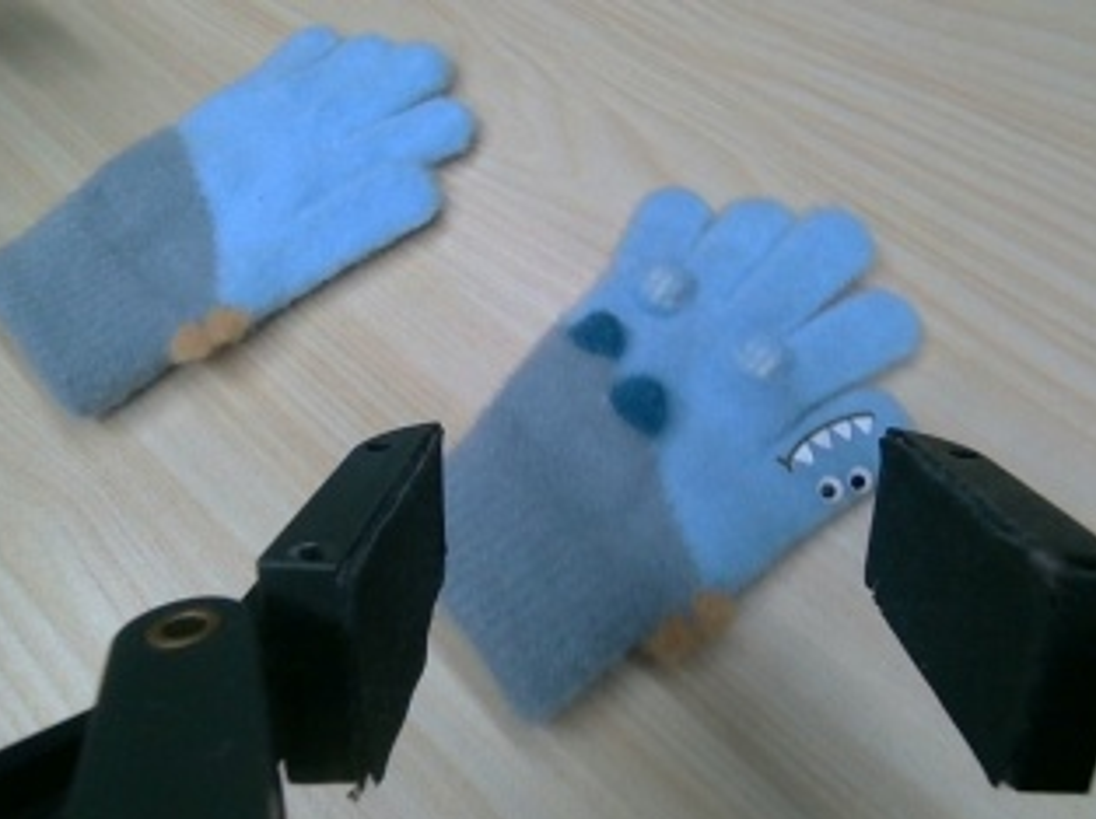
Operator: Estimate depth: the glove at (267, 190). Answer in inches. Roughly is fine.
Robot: 8 in.
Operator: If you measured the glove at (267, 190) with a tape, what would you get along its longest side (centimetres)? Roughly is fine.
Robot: 13 cm.
